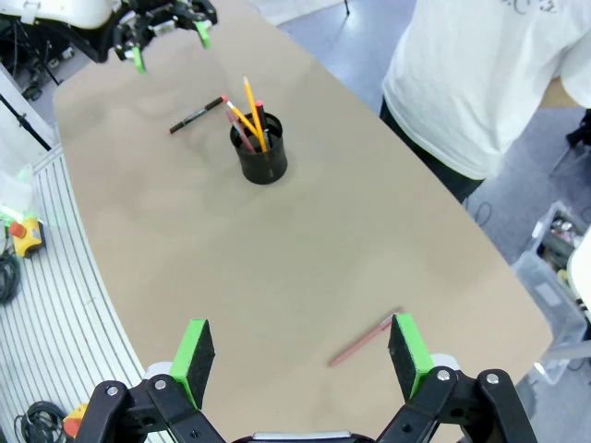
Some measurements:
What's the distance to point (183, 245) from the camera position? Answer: Depth: 54.5cm.
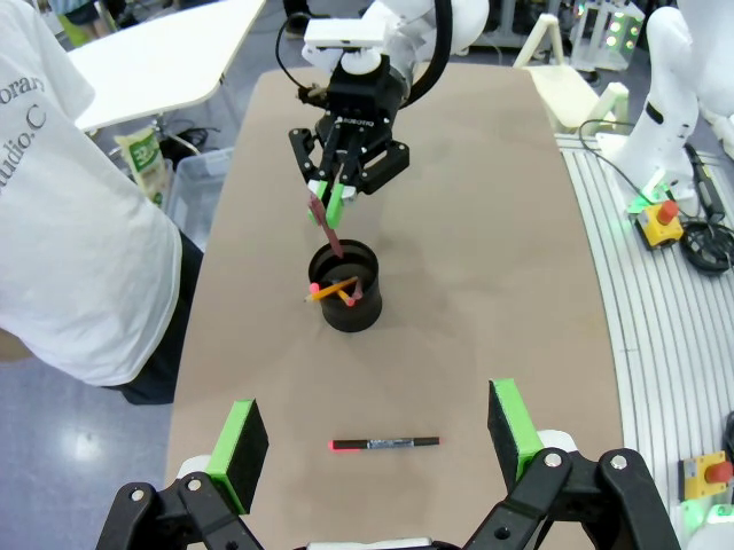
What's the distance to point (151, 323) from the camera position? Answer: Depth: 66.5cm.
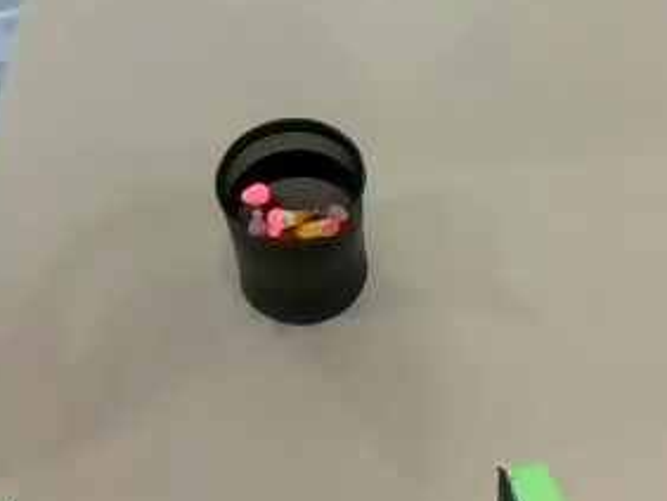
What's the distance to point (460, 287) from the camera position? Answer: Depth: 53.8cm.
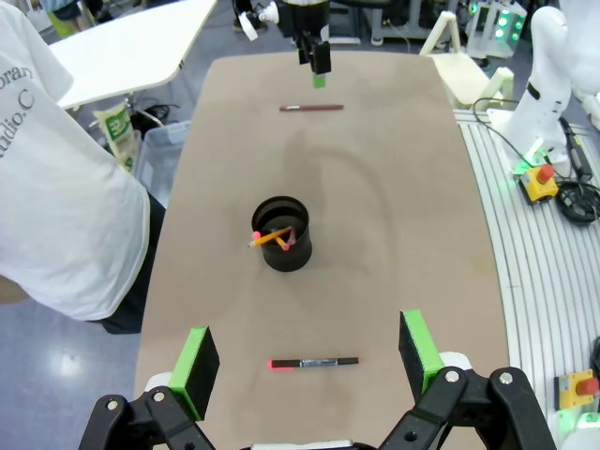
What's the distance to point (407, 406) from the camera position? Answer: Depth: 44.0cm.
